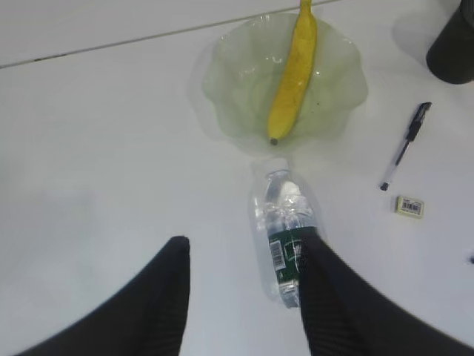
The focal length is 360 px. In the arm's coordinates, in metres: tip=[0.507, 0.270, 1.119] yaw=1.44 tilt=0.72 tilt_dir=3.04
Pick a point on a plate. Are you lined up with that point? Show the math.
Plate: at (222, 81)
Where the gripper would land if lowered straight down: (246, 289)
Error right in the picture ≈ -0.035 m
Error up in the picture ≈ 0.280 m
Picture right, in the arm's axes = (cos(yaw), sin(yaw)) = (cos(1.44), sin(1.44)) = (0.130, 0.991)
Picture up, in the arm's axes = (-sin(yaw), cos(yaw)) = (-0.991, 0.130)
Move = error right × picture right + error up × picture up = -0.035 × (0.130, 0.991) + 0.280 × (-0.991, 0.130) = (-0.282, 0.002) m
Target = tip + move = (0.507, 0.270) + (-0.282, 0.002) = (0.225, 0.272) m
Distance to move = √((-0.282)² + 0.002²) = 0.282 m
Lined up (within 0.02 m)? 0.282 ≥ 0.02, so no
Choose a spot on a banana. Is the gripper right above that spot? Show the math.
Banana: at (291, 74)
Where the gripper would land if lowered straight down: (246, 289)
Error right in the picture ≈ 0.062 m
Error up in the picture ≈ 0.285 m
Picture right, in the arm's axes = (cos(yaw), sin(yaw)) = (cos(1.44), sin(1.44)) = (0.130, 0.991)
Picture up, in the arm's axes = (-sin(yaw), cos(yaw)) = (-0.991, 0.130)
Move = error right × picture right + error up × picture up = 0.062 × (0.130, 0.991) + 0.285 × (-0.991, 0.130) = (-0.274, 0.098) m
Target = tip + move = (0.507, 0.270) + (-0.274, 0.098) = (0.233, 0.368) m
Distance to move = √((-0.274)² + 0.098²) = 0.291 m
Lined up (within 0.02 m)? 0.291 ≥ 0.02, so no
